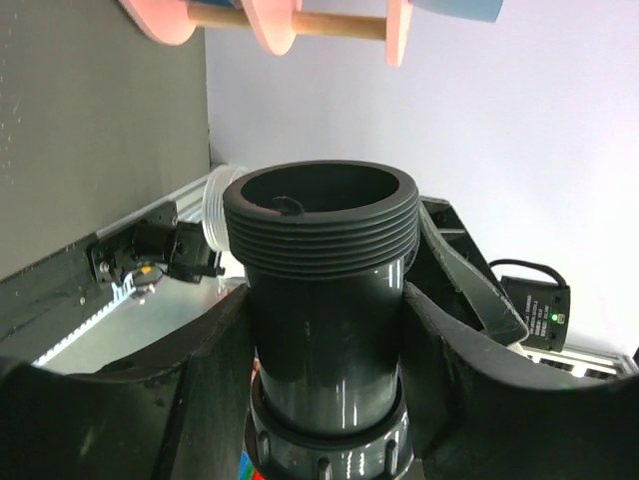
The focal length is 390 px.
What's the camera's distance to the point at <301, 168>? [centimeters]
approx. 13.8 centimeters

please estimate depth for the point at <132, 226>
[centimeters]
approx. 58.7 centimeters

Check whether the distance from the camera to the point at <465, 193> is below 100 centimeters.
yes

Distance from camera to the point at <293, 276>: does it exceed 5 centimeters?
yes

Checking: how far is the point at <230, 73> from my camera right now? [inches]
approx. 29.5 inches

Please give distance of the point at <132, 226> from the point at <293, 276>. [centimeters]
approx. 56.1 centimeters

